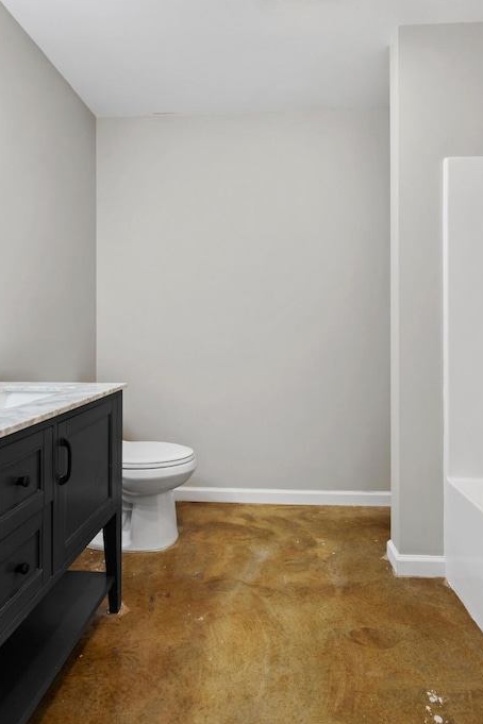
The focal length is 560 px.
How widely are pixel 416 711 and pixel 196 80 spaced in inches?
111

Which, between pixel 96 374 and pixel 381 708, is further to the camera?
pixel 96 374

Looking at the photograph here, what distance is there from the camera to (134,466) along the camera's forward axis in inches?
99.9

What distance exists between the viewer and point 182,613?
2.14 metres

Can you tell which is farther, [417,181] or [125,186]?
[125,186]

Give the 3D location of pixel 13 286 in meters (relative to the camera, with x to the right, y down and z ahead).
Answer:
(-0.95, -0.32, 2.35)

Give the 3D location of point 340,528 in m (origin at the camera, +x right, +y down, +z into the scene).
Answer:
(0.52, 0.87, 2.98)

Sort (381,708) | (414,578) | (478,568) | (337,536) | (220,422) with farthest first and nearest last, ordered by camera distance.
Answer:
(220,422)
(337,536)
(414,578)
(478,568)
(381,708)

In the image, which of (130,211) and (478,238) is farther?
(130,211)

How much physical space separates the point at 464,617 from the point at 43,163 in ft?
8.54

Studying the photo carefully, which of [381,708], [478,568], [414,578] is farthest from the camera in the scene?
[414,578]

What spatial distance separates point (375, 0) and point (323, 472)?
7.96ft

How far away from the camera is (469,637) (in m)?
1.97

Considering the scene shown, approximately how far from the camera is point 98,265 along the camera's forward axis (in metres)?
3.41

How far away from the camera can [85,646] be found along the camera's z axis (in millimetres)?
1938

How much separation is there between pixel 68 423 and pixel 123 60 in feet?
6.24

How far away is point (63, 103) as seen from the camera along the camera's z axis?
2812 millimetres

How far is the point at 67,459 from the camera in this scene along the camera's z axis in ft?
5.39

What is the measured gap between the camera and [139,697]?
169cm

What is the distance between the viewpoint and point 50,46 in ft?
8.17

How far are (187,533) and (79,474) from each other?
1.33 meters

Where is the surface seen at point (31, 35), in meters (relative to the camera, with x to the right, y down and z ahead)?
(-0.92, -1.43, 2.40)

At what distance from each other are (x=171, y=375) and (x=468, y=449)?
177 cm
